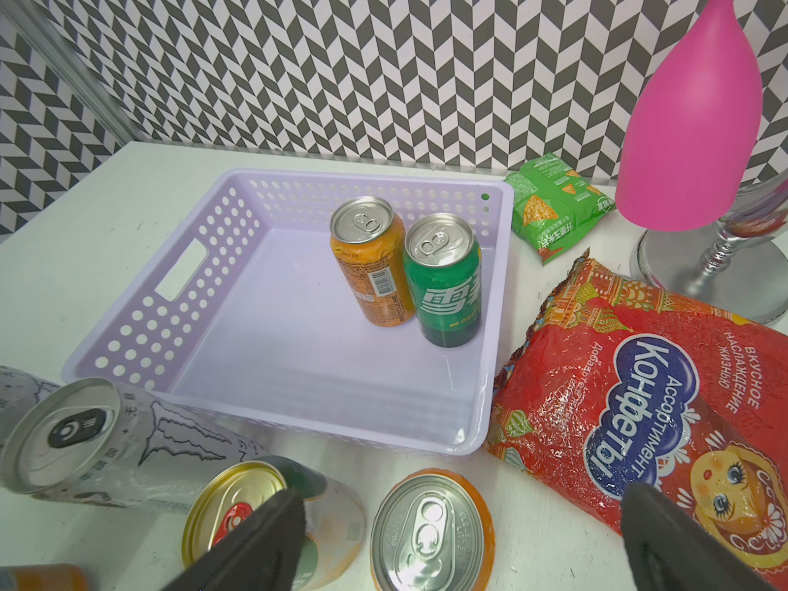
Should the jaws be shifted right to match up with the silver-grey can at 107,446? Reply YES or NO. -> NO
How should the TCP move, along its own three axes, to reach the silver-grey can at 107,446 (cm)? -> 16.9 cm left, then 4.2 cm down, then 5.5 cm forward
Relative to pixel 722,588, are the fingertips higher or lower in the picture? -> Higher
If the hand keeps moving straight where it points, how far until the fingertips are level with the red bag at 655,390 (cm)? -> Approximately 14.1 cm
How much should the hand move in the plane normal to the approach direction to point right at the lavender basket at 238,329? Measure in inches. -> 9.1 in left, then 3.7 in down
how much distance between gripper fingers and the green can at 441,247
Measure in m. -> Approximately 0.188 m
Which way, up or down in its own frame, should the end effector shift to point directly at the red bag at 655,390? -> Down
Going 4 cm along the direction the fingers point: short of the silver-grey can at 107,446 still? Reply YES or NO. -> YES
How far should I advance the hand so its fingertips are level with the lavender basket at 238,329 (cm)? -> Approximately 25.3 cm
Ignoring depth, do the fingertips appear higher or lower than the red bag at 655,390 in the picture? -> Lower
